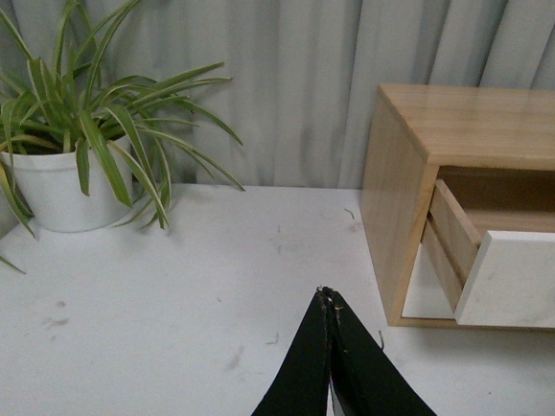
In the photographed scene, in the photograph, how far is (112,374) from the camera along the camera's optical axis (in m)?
0.373

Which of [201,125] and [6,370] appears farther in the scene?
[201,125]

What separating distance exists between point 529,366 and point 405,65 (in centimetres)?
42.3

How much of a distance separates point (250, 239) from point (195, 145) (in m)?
0.213

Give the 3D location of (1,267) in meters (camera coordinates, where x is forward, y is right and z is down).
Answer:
(0.504, -0.360, 0.078)

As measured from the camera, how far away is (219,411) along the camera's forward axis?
0.342 metres

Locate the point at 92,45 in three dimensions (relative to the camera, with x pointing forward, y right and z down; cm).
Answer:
(57.9, -27.8, -24.5)

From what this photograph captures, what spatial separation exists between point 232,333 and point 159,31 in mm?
457

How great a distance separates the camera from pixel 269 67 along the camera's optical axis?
1.981ft

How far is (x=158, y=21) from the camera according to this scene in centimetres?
57.6

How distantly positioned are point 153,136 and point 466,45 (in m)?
0.469

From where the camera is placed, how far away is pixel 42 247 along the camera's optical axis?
54.3cm

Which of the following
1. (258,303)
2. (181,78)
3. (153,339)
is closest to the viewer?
(153,339)

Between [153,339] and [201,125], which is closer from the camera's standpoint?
[153,339]

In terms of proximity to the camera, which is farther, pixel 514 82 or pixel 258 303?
pixel 514 82

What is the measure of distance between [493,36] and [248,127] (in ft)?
1.308

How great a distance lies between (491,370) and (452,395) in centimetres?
5.7

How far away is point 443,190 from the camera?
32.3cm

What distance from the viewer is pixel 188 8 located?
55.6 cm

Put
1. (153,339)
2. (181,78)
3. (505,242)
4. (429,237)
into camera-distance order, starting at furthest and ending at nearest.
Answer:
(181,78) → (153,339) → (429,237) → (505,242)

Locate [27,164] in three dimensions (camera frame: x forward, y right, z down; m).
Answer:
(0.493, -0.319, -0.056)

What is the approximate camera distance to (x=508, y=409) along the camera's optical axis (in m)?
0.344

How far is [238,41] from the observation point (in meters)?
0.581
